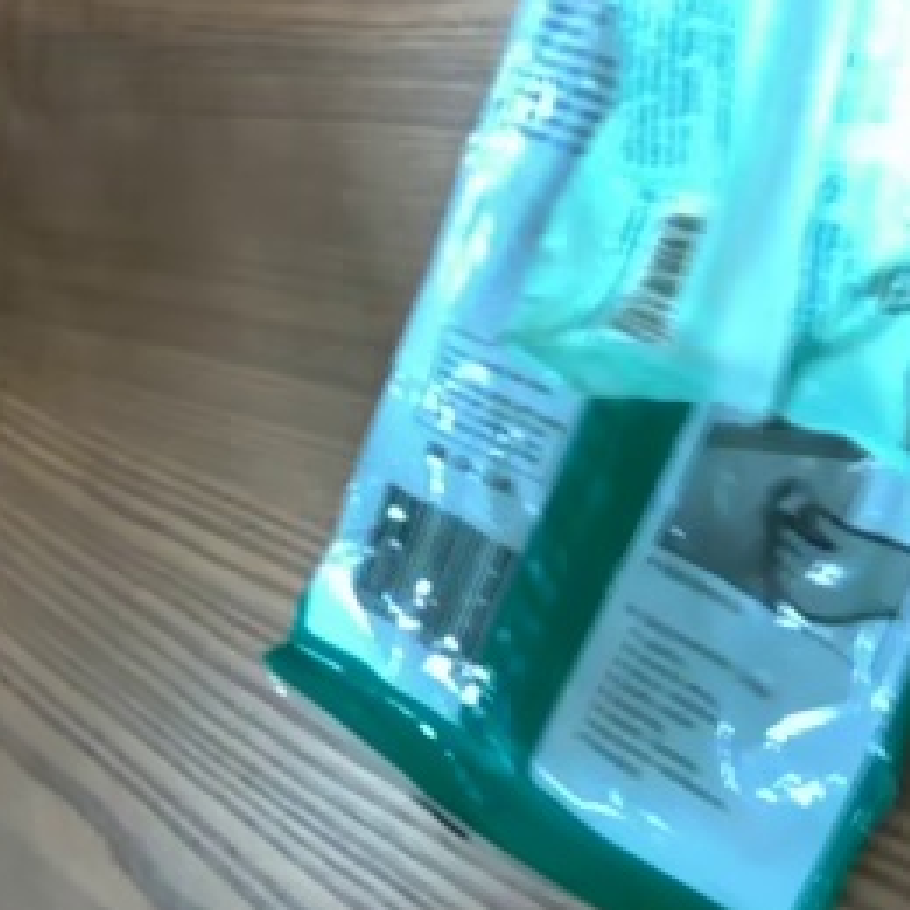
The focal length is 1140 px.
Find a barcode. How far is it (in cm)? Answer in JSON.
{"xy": [435, 575], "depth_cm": 25.1}
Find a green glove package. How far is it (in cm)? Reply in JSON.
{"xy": [631, 610], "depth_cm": 23.0}
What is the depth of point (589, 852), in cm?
23.9
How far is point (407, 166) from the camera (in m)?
0.27
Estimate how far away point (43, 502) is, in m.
0.38
